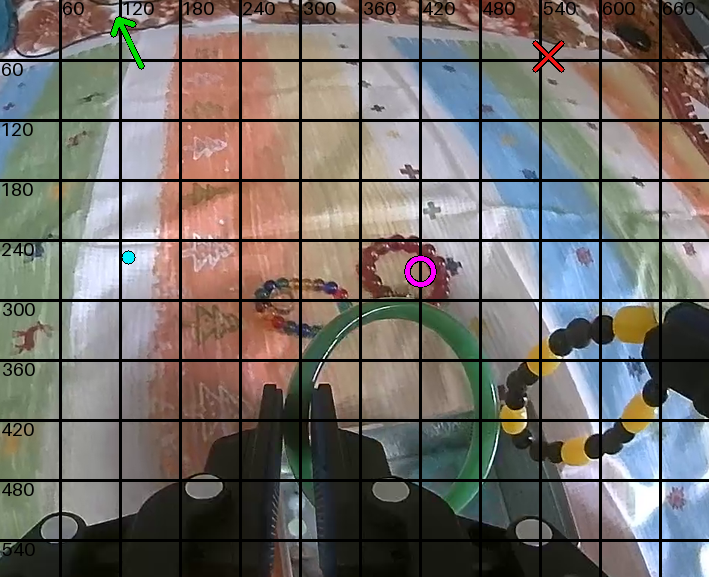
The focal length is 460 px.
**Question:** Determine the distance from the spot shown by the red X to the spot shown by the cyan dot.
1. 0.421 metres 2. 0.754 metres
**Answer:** 2

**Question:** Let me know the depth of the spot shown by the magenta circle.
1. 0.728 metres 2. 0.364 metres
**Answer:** 2

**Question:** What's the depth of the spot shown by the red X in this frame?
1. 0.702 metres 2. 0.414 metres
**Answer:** 1

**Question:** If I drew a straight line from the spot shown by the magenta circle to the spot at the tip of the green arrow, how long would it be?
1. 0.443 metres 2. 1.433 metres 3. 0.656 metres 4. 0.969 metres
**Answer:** 3

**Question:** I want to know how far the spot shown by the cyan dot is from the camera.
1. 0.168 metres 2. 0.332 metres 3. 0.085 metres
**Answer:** 2

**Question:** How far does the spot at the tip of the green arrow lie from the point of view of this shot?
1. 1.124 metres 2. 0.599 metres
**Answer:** 2

